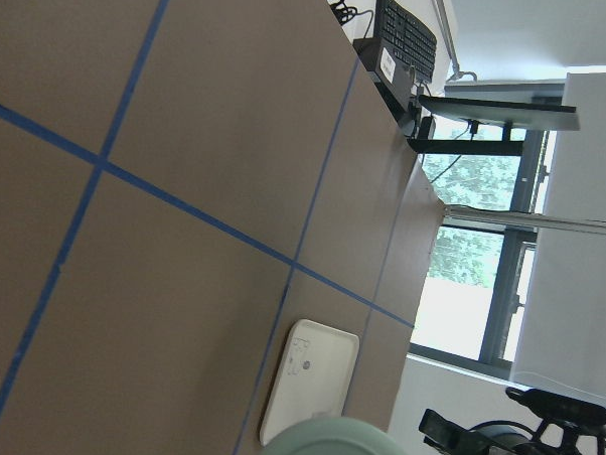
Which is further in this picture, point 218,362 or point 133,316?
point 218,362

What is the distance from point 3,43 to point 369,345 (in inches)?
37.67

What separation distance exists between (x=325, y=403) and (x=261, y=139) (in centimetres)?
58.1

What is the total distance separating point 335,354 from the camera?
957mm

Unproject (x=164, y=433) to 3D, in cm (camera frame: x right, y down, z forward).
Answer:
(-17.0, 25.3, 56.9)

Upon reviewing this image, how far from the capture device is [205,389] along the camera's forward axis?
0.62m

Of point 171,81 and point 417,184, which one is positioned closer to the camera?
point 171,81

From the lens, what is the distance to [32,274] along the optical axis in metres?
0.40

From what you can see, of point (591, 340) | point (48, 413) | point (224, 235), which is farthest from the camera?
point (591, 340)

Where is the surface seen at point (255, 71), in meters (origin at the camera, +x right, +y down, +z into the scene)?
(-0.063, -0.204, 0.616)

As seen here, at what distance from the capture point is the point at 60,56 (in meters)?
0.40

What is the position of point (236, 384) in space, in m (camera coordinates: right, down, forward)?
(-0.098, 0.229, 0.681)

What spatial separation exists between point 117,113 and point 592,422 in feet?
1.81

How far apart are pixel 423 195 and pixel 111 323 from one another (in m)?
0.99

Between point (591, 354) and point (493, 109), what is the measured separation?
159.3 cm

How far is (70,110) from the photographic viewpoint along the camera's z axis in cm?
41.1

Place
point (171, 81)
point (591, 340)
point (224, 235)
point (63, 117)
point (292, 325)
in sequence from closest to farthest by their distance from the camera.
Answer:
point (63, 117), point (171, 81), point (224, 235), point (292, 325), point (591, 340)

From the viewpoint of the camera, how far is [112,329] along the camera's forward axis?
48.2 centimetres

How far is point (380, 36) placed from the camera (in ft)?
3.62

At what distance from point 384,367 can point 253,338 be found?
635 millimetres

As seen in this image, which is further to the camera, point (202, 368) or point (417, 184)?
point (417, 184)

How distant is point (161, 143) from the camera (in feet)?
1.64

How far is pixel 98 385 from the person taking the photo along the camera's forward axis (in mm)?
476
